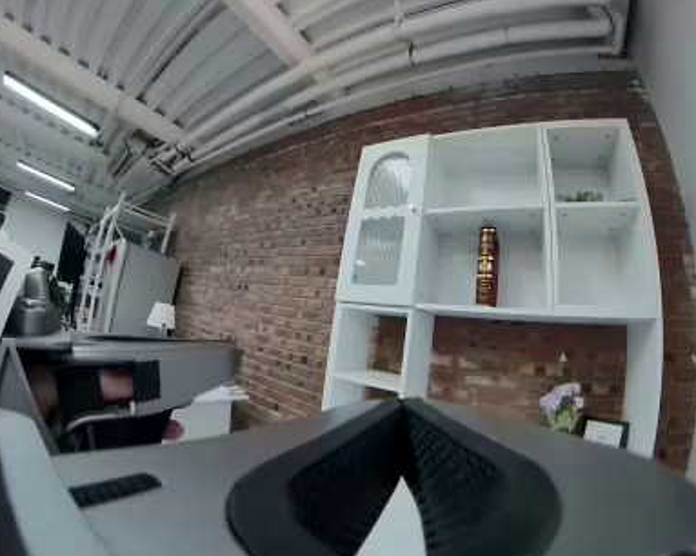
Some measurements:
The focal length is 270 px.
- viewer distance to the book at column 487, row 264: 0.78 m.
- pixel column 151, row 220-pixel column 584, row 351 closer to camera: Pixel column 584, row 351.
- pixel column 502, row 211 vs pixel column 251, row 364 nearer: Pixel column 502, row 211.
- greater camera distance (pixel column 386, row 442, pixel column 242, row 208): Pixel column 242, row 208.
